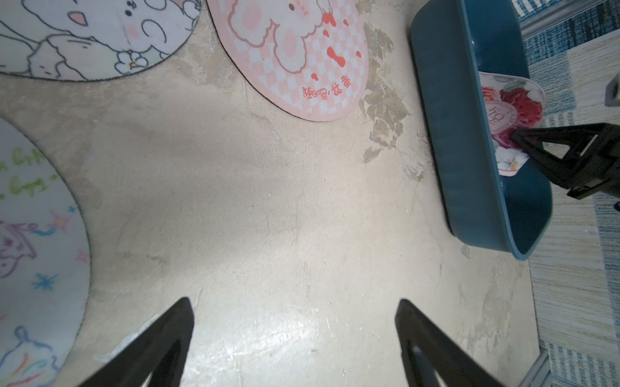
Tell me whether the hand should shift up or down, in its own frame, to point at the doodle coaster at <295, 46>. up
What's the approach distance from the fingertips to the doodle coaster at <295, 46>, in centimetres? ~17 centimetres
